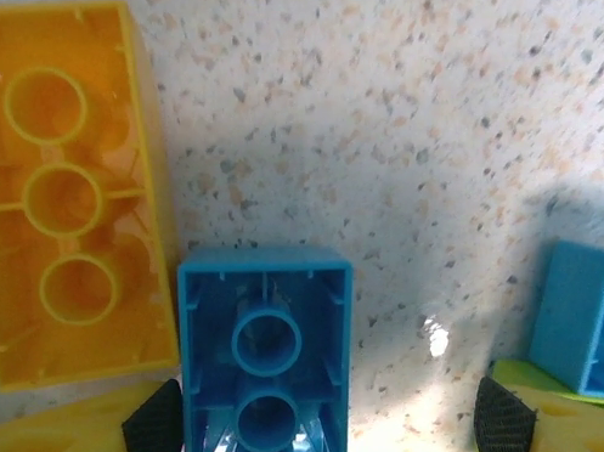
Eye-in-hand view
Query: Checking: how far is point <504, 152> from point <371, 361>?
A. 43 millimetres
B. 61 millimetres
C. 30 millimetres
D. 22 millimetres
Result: B. 61 millimetres
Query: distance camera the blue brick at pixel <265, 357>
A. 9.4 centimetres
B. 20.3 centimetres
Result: A. 9.4 centimetres
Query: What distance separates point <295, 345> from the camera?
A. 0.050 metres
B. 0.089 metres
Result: B. 0.089 metres
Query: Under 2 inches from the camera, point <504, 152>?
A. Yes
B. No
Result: B. No
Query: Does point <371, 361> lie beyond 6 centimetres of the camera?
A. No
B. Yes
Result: B. Yes
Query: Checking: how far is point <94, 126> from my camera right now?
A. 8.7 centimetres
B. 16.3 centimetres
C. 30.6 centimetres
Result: A. 8.7 centimetres
